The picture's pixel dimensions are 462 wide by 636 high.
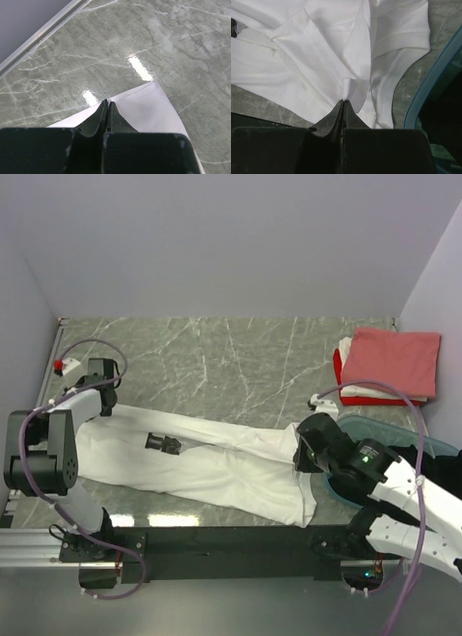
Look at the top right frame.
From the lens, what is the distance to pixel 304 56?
229 millimetres

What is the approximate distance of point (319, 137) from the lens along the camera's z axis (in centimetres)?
4.2

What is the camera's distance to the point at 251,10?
0.260 metres

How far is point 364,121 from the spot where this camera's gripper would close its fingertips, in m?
0.135

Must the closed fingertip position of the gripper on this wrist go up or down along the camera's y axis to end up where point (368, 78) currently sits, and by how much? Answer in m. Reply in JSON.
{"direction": "up", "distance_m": 0.029}

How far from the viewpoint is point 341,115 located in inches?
4.00

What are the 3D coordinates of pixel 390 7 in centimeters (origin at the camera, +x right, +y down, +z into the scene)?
(6.3, -12.1, 21.6)

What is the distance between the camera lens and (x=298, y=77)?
29.1 centimetres

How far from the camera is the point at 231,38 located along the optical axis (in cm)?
31.4

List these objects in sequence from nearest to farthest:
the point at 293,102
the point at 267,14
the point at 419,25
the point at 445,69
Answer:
the point at 445,69 < the point at 419,25 < the point at 267,14 < the point at 293,102

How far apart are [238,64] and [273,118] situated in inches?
5.88

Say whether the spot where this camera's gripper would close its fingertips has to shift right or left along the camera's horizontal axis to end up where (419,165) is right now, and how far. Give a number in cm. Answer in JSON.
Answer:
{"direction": "right", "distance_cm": 2.0}

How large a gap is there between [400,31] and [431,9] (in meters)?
0.053

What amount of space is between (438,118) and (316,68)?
0.200 metres

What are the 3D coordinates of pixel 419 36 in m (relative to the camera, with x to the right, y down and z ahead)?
(0.105, -0.075, 0.212)

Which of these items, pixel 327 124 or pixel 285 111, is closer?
pixel 327 124

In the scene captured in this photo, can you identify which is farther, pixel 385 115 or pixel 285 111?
pixel 285 111

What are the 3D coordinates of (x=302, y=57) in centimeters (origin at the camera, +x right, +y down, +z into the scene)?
(-7.5, -4.7, 22.8)

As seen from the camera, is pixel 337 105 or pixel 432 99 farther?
pixel 432 99

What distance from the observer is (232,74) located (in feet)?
1.093

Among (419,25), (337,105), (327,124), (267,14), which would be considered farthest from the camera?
(267,14)

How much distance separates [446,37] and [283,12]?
0.912 feet

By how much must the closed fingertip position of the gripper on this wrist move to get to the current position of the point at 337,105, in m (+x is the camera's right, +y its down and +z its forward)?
(-0.005, -0.001, -0.026)

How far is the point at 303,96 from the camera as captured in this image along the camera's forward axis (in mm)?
299

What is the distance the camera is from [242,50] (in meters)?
0.312

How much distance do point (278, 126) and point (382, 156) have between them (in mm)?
364

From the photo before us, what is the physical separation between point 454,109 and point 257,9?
0.366 m
